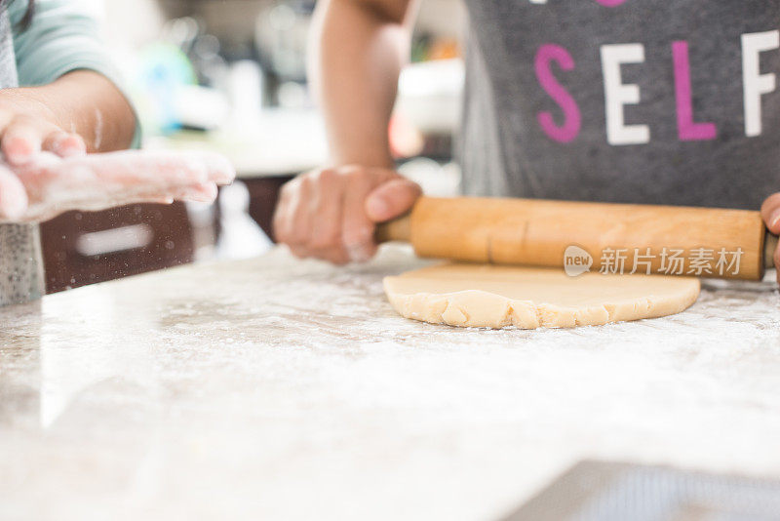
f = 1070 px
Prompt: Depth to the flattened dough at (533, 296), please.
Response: The camera is 29 inches from the flattened dough at (533, 296).

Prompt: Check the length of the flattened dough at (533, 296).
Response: close to 8 inches

